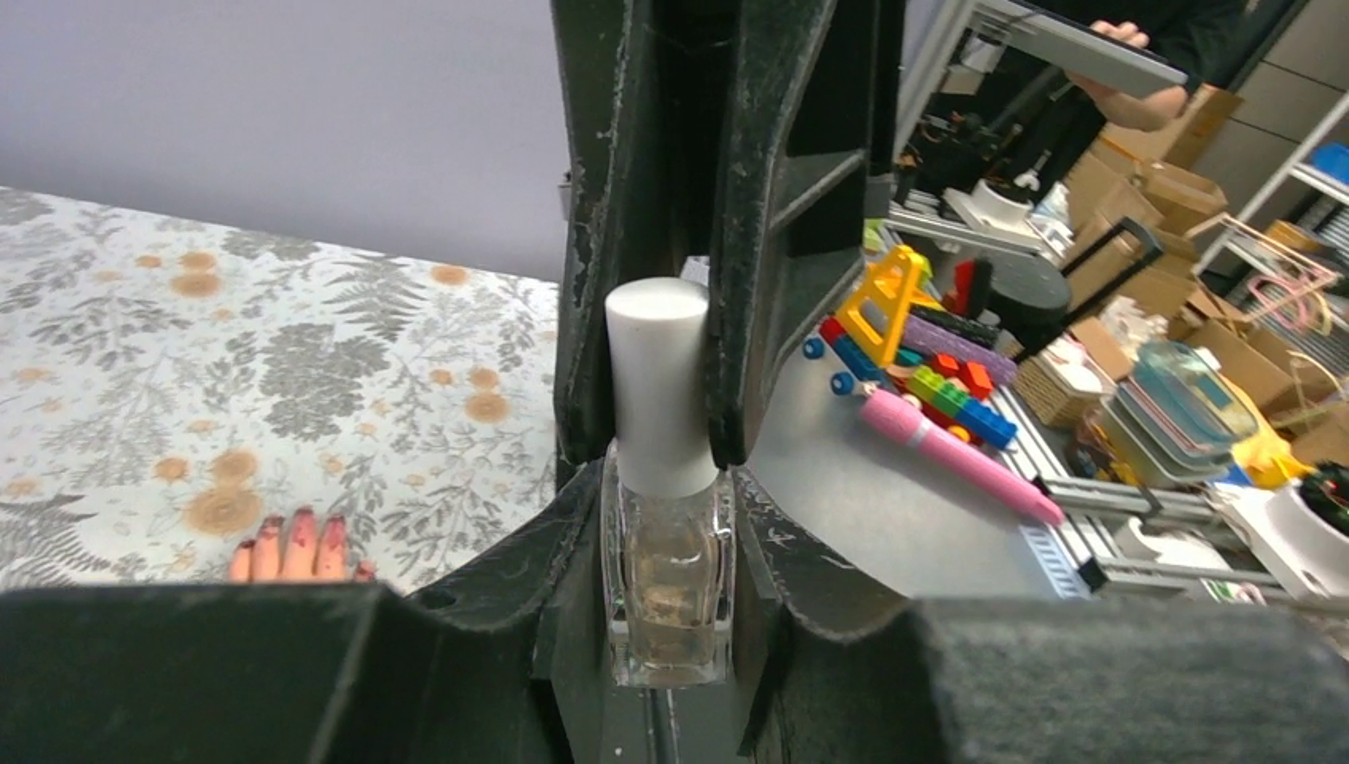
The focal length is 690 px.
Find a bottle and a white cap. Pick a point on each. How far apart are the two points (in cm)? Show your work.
Bottle: pixel (667, 497), depth ≈ 10.4 cm
White cap: pixel (653, 306), depth ≈ 9.5 cm
Difference across the image ≈ 2.8 cm
Depth difference = 10.4 - 9.5 = 0.9 cm
Straight-line distance = sqrt(difference across the image^2 + depth difference^2) = sqrt(2.8^2 + 0.9^2) = 2.9 cm
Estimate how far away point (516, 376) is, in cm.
67.6
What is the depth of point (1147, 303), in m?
2.861
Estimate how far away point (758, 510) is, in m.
0.111
